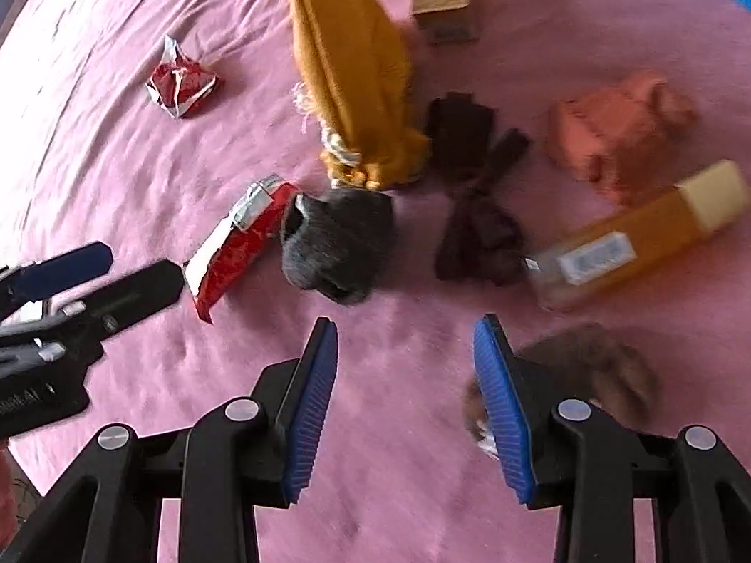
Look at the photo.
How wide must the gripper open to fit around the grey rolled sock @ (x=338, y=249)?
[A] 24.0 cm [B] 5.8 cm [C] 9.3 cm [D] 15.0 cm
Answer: [B] 5.8 cm
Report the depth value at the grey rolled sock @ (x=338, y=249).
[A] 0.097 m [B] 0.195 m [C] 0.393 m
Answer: [B] 0.195 m
